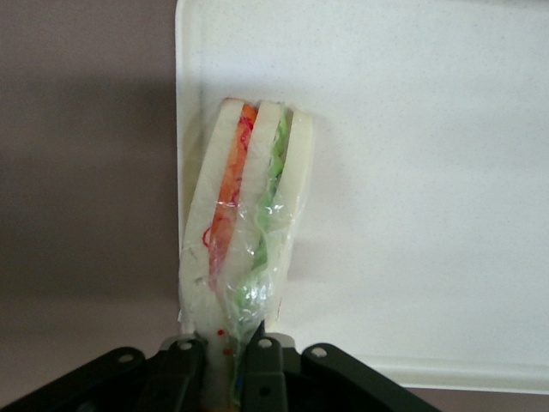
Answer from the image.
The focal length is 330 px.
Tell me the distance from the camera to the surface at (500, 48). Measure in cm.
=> 17.8 cm
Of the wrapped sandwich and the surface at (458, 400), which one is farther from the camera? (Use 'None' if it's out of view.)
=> The surface at (458, 400)
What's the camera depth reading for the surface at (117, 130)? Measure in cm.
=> 19.3 cm
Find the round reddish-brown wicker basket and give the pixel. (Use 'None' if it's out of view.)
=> None
